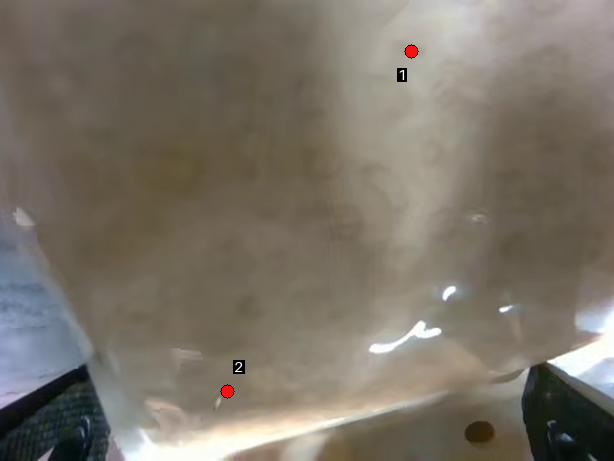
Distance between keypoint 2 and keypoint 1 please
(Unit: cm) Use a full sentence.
The 3D distance between keypoint 2 and keypoint 1 comes to 5.7 cm.
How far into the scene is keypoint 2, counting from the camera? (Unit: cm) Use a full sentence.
From where the picture was taken, keypoint 2 is about 6.7 cm away.
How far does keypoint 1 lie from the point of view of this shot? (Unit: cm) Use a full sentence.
Relative to the camera, keypoint 1 sits at a depth of 4.8 cm.
